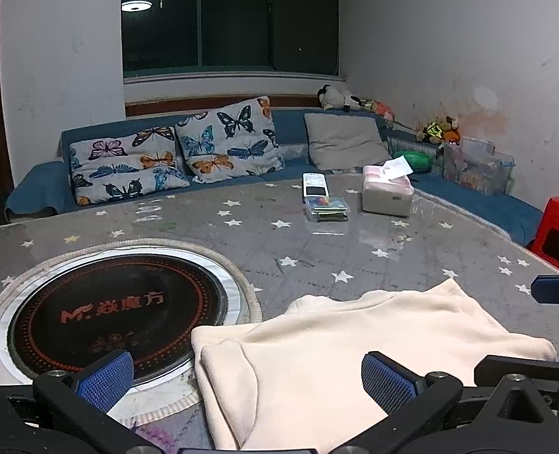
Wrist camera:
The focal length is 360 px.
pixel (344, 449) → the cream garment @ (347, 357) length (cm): 19.7
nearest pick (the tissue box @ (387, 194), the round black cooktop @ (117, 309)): round black cooktop
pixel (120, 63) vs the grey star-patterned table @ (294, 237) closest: grey star-patterned table @ (294, 237)
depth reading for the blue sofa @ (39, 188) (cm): 121.0
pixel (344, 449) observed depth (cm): 5.8
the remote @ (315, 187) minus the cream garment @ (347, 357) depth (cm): 42.2
